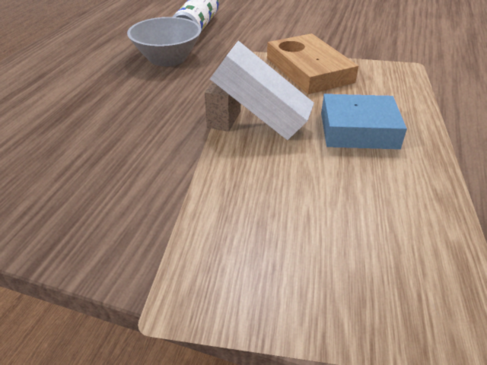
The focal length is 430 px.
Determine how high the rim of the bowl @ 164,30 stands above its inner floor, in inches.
1.6 inches.
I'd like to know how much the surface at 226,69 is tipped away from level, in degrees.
90°.
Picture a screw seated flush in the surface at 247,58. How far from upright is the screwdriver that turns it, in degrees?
34°.
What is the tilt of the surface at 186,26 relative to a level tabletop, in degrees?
63°.
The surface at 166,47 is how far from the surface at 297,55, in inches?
7.9 inches.
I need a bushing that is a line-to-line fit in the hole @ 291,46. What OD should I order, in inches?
1.7 inches.
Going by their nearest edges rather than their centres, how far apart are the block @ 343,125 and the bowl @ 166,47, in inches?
9.1 inches.
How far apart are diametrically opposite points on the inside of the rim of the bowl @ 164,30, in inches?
4.3 inches.
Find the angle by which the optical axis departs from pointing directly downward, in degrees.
49°.
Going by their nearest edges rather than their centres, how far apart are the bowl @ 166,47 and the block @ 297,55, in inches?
4.3 inches.
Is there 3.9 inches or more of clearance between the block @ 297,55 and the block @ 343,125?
Nope.
